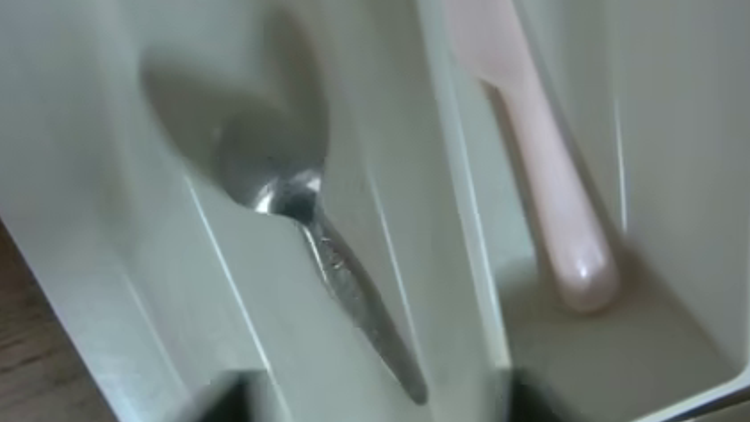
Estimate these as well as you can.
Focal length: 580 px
On the horizontal axis of the image, the pale pink plastic knife located at (x=485, y=31) is positioned relative to the gripper on the right.
Carrying the shiny spoon located at (x=268, y=162) to the pale pink plastic knife located at (x=485, y=31) means a horizontal move to the right in the frame.
The answer for where the shiny spoon located at (x=268, y=162) is vertically in the image relative to the pale pink plastic knife located at (x=485, y=31) is down.
